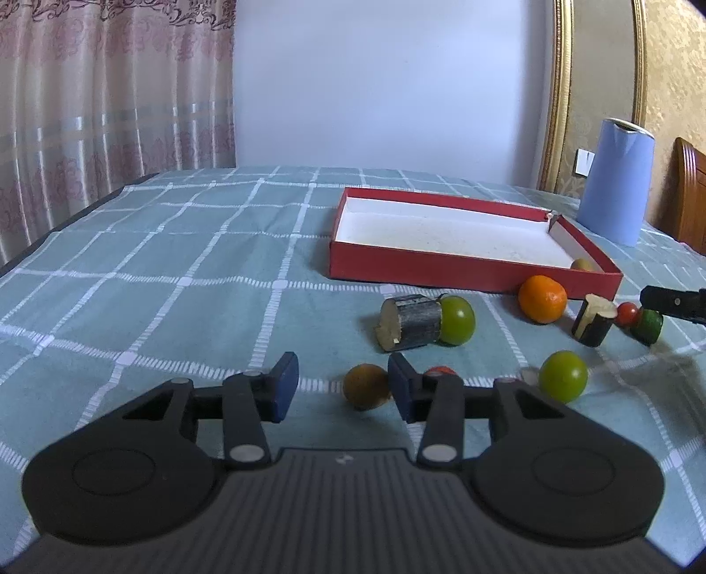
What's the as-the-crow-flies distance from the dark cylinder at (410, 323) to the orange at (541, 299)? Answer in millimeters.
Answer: 125 mm
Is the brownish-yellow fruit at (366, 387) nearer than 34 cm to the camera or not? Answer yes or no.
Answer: Yes
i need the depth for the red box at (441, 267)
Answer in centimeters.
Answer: 26.6 cm
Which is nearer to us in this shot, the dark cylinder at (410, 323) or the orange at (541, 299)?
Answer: The dark cylinder
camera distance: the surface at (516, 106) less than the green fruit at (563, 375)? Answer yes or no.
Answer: No
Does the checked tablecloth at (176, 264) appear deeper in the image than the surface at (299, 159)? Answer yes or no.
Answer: No
